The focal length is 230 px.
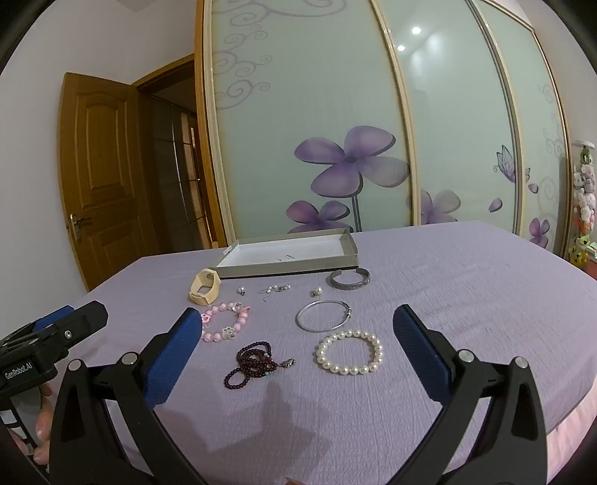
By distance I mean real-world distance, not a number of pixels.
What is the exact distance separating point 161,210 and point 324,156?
171.1 cm

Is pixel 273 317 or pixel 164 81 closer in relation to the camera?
pixel 273 317

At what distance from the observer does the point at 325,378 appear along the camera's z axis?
19.2 cm

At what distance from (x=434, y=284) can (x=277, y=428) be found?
0.976 feet

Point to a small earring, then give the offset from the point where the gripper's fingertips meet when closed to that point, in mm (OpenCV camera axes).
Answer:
(241, 290), offset (-96, 44, 247)

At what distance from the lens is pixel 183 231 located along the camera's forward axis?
91.23 inches

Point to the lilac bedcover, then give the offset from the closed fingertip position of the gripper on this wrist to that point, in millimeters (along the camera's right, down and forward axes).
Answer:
(466, 284), offset (265, 29, 158)

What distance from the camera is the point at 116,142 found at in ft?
3.91

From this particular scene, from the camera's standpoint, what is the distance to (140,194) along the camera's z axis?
153.4 centimetres

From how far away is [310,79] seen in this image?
2.533ft

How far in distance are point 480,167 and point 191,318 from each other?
1308mm

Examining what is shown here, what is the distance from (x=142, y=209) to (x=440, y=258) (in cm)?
195.6

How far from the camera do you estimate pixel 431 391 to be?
0.06 meters

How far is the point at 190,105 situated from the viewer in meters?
2.31

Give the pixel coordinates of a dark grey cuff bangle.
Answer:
[350,280]

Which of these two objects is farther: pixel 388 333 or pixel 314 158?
pixel 314 158

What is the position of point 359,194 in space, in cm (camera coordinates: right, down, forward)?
(25.5, -19.9, 91.6)

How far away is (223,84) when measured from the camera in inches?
31.01

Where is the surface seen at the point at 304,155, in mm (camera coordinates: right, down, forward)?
(26, -348, 878)

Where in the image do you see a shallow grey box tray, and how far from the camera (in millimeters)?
(287, 271), 424 millimeters

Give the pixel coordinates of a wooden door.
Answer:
(101, 168)

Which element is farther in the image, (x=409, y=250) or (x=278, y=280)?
(x=409, y=250)
